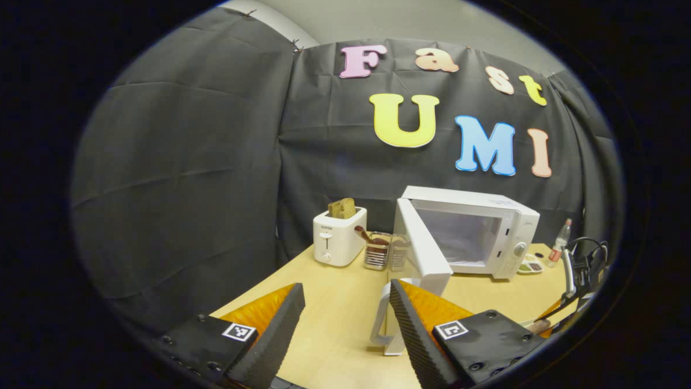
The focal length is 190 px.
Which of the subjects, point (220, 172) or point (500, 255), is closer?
point (500, 255)

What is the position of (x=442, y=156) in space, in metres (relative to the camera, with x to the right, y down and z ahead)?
(0.472, -0.219, 0.807)

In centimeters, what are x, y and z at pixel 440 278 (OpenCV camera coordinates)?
(9.1, 9.0, 14.4)

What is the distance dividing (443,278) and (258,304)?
161 millimetres

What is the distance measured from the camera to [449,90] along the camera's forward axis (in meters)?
0.711

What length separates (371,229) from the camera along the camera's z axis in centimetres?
95.9

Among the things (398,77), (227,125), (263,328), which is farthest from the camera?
(398,77)

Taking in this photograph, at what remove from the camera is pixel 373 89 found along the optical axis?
83.2 centimetres

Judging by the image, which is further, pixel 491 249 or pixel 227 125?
pixel 227 125

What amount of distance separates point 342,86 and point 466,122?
0.688 m

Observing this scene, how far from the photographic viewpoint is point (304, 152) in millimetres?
962

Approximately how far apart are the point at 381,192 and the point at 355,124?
41.6 cm

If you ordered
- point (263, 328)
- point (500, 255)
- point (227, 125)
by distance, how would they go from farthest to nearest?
point (227, 125)
point (500, 255)
point (263, 328)

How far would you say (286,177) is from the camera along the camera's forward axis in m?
0.998

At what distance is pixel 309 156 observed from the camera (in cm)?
96.1

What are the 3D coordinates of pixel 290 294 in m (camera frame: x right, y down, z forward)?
(-0.040, 0.081, 0.111)

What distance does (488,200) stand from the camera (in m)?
0.466

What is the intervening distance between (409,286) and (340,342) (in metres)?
0.293

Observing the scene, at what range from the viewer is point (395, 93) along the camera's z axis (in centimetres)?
81.2

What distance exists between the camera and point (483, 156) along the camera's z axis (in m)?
0.738

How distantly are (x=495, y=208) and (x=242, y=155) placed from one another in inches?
38.94

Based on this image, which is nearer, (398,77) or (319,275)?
(319,275)

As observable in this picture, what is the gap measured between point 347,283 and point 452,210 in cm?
37.6
